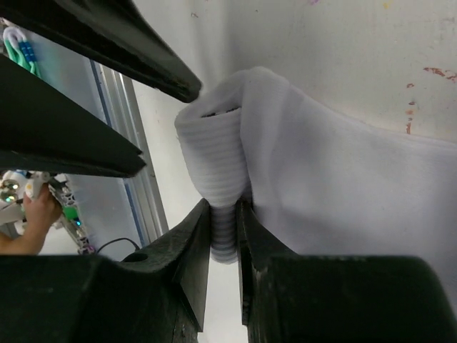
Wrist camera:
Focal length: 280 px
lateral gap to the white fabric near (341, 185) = right by 2.0 inches
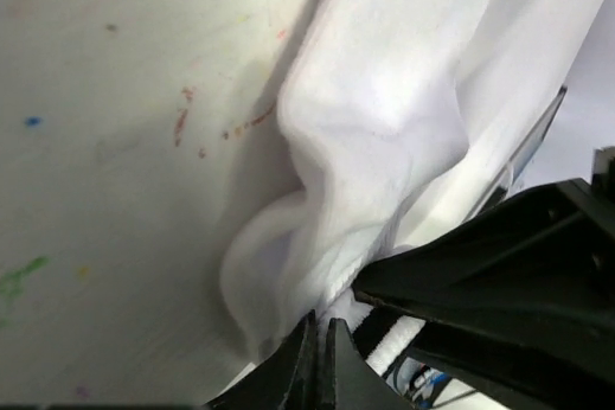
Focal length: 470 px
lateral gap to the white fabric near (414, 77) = right by 0.9 inches
